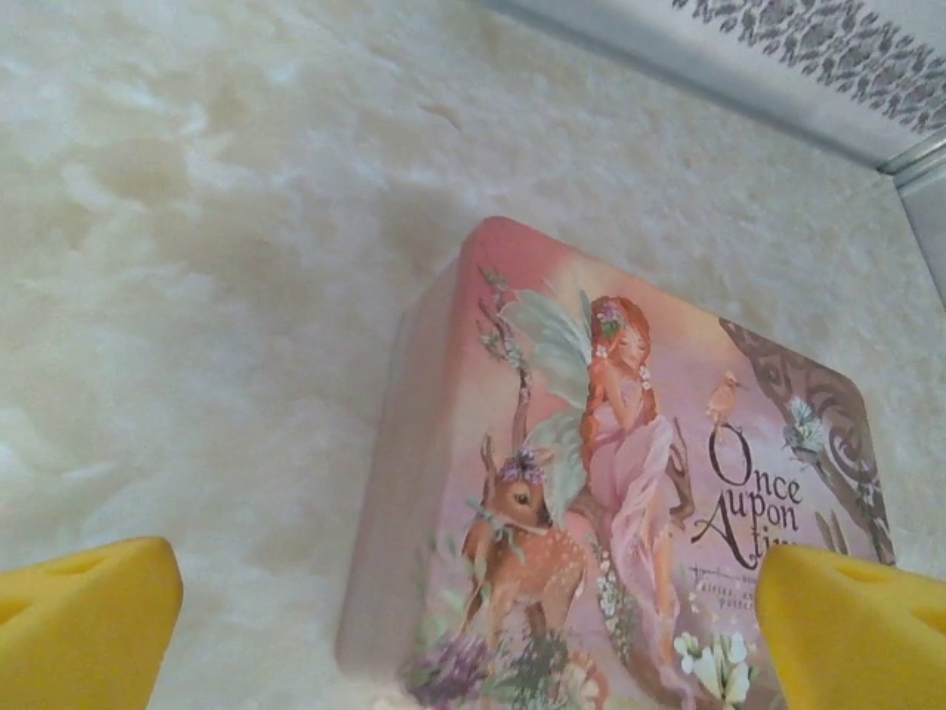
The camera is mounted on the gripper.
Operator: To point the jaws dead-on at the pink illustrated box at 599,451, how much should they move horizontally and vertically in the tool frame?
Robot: right by 0.049 m, down by 0.054 m
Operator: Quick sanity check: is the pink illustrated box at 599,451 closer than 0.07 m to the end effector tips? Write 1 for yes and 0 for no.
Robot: 0
